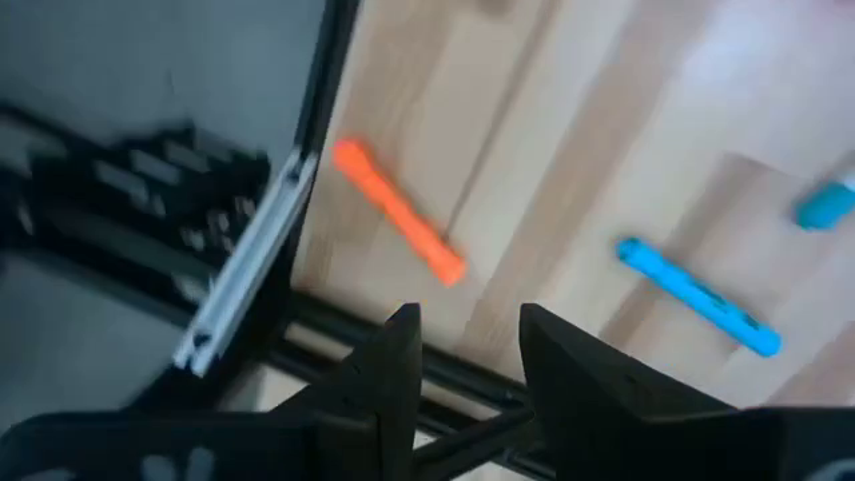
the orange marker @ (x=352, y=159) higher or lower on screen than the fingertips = Higher.
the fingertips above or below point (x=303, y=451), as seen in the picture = Above.
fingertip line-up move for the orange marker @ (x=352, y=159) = 6.1 centimeters to the left and 0.8 centimeters up.
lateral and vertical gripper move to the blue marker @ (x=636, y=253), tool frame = 11.8 centimeters to the right and 4.4 centimeters down.
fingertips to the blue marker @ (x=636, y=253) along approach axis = 15.4 centimeters.
